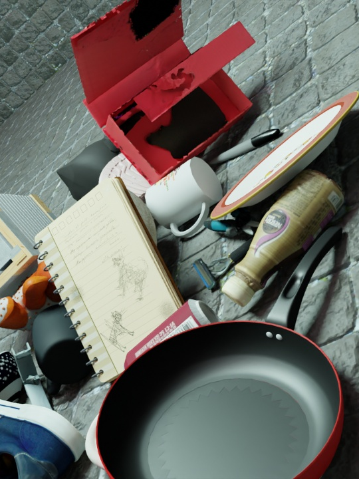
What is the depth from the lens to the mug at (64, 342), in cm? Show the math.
Edge pixels: (41, 311), (75, 383)
Real span across the line of sight ~ 11.4 cm
Apparent span = sqrt((75 - 41)**2 + (383 - 311)**2) = 80 px
Focal length ~ 610 px
Depth = focal length * real span / apparent span = 610 * 11.4 / 80 = 86.9 cm
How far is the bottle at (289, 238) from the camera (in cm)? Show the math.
Edge pixels: (332, 179), (231, 300)
Real span across the line of sight ~ 17.4 cm
Apparent span = sqrt((332 - 231)**2 + (300 - 179)**2) = 158 px
Depth = focal length * real span / apparent span = 610 * 17.4 / 158 = 67.2 cm
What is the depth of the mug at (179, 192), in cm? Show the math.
Edge pixels: (156, 222), (218, 178)
Real span across the line of sight ~ 11.2 cm
Apparent span = sqrt((218 - 156)**2 + (222 - 178)**2) = 76 px
Depth = focal length * real span / apparent span = 610 * 11.2 / 76 = 89.9 cm
